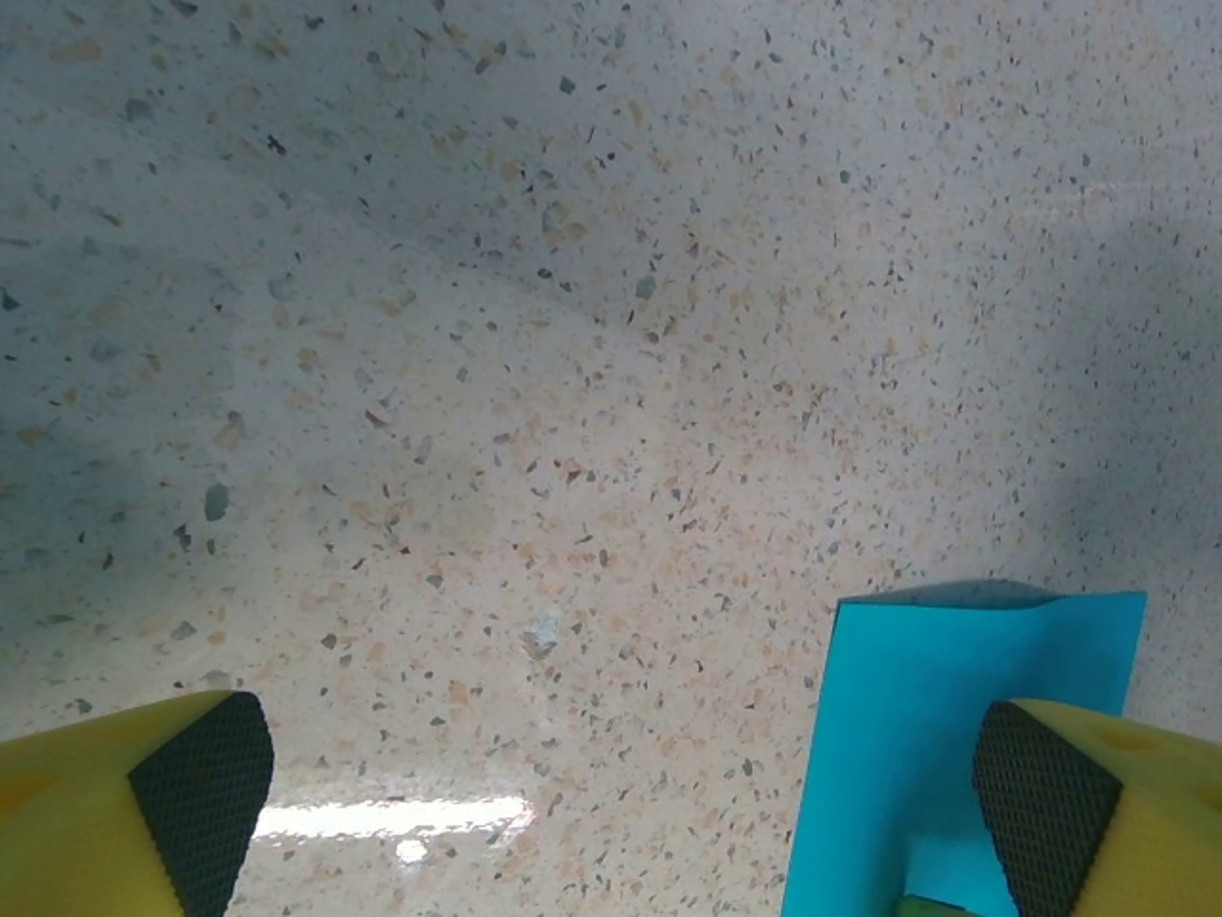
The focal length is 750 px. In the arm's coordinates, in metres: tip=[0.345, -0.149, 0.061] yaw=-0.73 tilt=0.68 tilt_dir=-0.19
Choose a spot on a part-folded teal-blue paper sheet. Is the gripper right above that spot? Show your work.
Part-folded teal-blue paper sheet: pixel (888, 820)
Where the gripper would land: (460, 612)
Offset right in the picture ≈ 0.130 m
Offset up in the picture ≈ -0.089 m
Picture right, in the arm's axes = (cos(yaw), sin(yaw)) = (cos(-0.73), sin(-0.73)) = (0.745, -0.667)
Picture up, in the arm's axes = (-sin(yaw), cos(yaw)) = (0.667, 0.745)
Move = offset right × picture right + offset up × picture up = 0.130 × (0.745, -0.667) + (-0.089) × (0.667, 0.745) = (0.037, -0.153) m
Target = tip + move = (0.345, -0.149) + (0.037, -0.153) = (0.382, -0.302) m
Distance to move = √(0.037² + (-0.153)²) = 0.157 m
Lined up (within 0.02 m)? 0.157 ≥ 0.02, so no
